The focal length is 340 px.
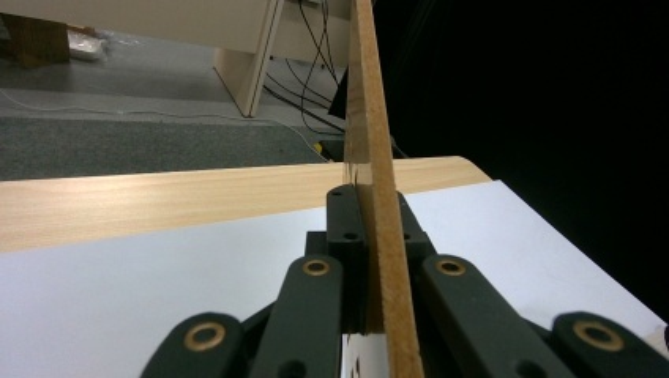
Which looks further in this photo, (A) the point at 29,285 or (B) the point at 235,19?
(B) the point at 235,19

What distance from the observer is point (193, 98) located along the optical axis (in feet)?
5.44

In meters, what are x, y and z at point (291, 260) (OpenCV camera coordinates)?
(-0.033, 0.057, 0.271)

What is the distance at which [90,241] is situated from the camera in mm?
224

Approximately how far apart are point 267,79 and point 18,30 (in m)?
1.13

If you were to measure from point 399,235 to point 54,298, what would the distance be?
21.8 centimetres

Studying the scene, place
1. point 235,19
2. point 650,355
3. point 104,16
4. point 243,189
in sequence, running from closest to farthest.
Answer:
point 650,355, point 243,189, point 104,16, point 235,19

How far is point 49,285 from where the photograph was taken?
0.640ft

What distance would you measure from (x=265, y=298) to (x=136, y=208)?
0.455 feet

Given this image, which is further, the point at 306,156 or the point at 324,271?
the point at 306,156

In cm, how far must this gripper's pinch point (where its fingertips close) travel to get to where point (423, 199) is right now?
31.4

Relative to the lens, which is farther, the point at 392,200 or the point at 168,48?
the point at 168,48

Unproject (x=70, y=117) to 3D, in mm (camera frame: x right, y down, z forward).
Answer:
(-978, -267, 1263)

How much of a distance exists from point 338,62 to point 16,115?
1.27m

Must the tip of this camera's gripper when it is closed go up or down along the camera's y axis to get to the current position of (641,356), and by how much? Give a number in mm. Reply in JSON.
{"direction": "down", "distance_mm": 17}

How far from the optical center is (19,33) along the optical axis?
1.31 m

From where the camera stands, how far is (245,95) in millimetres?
1651

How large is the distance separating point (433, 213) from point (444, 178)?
140 mm

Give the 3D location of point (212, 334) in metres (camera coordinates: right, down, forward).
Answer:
(-0.019, 0.023, 0.054)

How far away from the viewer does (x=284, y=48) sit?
1.52 m

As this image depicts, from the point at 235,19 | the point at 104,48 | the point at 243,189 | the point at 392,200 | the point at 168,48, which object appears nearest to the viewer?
the point at 392,200

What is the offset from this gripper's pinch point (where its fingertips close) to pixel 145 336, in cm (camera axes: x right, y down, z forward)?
(-11.7, 7.8, 8.1)

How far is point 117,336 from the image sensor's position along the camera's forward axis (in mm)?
188

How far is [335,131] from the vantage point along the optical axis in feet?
6.13

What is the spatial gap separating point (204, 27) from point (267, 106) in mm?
563

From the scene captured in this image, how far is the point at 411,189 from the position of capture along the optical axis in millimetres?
461

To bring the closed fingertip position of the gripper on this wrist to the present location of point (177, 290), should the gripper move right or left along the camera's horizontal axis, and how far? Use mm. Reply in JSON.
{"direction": "left", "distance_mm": 111}
